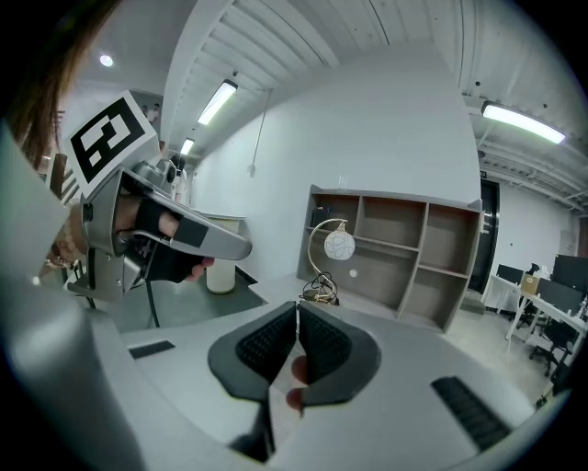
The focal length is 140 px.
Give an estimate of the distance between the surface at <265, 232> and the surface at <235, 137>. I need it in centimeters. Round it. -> 183 cm
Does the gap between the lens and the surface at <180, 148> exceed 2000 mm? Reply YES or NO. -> YES
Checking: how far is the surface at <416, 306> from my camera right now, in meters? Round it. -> 0.55 m
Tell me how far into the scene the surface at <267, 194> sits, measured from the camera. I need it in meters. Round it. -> 1.32 m
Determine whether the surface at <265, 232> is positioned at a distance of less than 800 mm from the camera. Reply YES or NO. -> NO
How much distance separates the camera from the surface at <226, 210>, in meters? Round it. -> 1.93 m
